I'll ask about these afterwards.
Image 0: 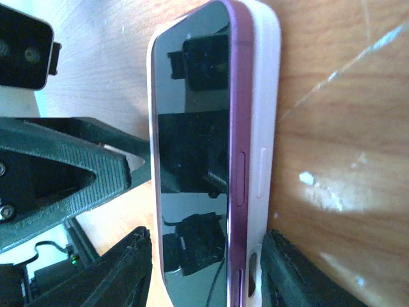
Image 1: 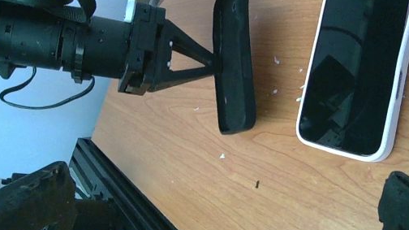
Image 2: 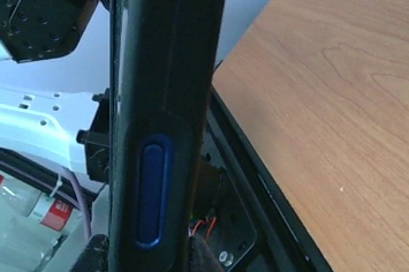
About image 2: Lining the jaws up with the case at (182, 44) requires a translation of 0.4 centimetres to the right and 5.3 centimetres up.
